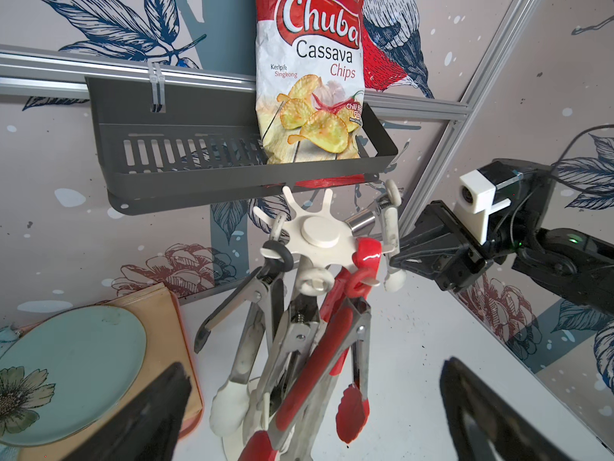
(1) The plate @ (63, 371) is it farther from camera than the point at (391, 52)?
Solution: no
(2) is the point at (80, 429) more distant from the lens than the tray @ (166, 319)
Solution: no
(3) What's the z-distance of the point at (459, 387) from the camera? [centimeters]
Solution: The depth is 8.2 cm.
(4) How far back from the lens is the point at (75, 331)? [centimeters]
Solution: It's roughly 45.6 cm from the lens.
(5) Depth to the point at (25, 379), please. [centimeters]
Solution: That's 40.0 cm.
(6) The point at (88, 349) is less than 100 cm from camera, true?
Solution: yes
